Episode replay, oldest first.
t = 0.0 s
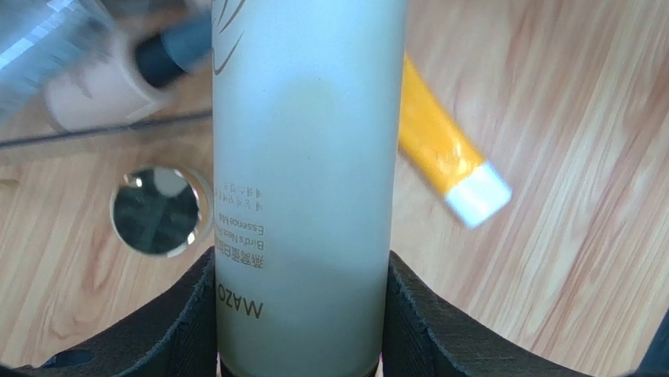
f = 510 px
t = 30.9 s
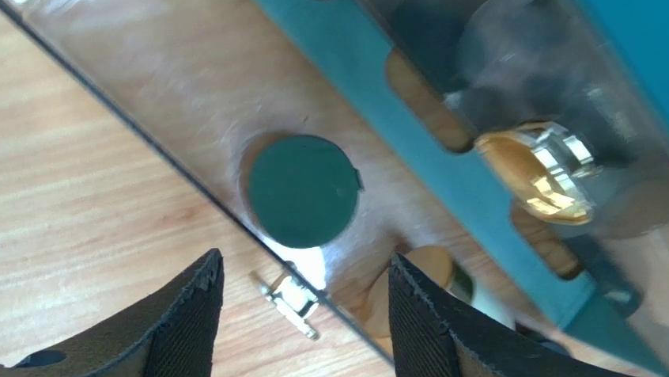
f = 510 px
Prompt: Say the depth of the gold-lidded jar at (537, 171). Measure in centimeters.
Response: Depth: 15.0 centimeters.

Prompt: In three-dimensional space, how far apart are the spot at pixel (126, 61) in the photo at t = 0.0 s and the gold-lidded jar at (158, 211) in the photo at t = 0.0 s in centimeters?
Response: ~11.0 centimeters

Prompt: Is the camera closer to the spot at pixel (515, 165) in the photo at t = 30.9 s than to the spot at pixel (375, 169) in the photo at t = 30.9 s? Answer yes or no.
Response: yes

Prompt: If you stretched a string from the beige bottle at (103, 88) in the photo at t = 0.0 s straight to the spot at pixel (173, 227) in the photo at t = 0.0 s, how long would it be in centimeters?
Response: 10.7 centimeters or so.

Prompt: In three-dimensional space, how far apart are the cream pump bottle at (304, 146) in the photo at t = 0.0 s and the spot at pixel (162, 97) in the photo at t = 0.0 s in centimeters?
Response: Approximately 14.6 centimeters.

